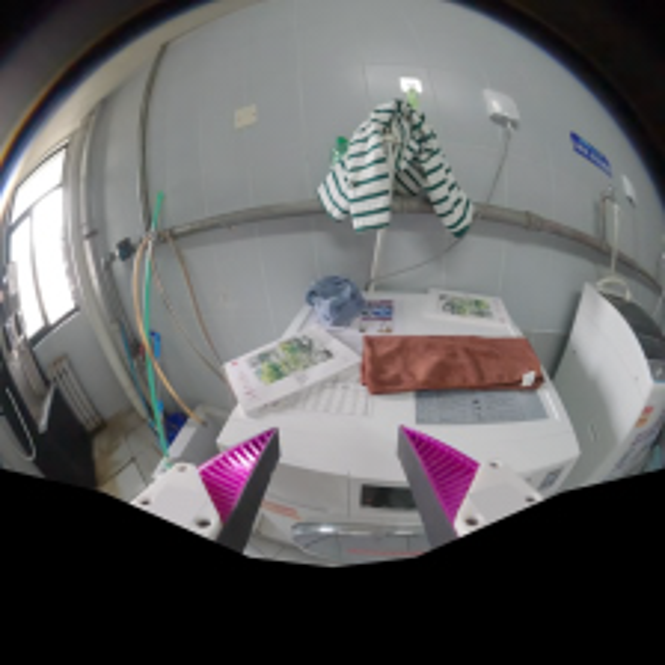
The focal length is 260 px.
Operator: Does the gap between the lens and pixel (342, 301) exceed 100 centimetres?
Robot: no
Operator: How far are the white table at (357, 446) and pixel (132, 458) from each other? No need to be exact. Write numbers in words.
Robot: one hundred eighty-nine centimetres
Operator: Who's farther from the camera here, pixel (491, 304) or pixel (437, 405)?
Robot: pixel (491, 304)
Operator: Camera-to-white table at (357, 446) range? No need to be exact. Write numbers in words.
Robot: thirty-three centimetres
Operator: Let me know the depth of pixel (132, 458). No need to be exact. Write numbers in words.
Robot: one hundred twenty-four centimetres
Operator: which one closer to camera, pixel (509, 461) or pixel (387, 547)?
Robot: pixel (509, 461)
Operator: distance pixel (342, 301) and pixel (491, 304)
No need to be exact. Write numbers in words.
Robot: forty-three centimetres
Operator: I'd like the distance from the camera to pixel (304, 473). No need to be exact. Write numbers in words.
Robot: thirty-one centimetres
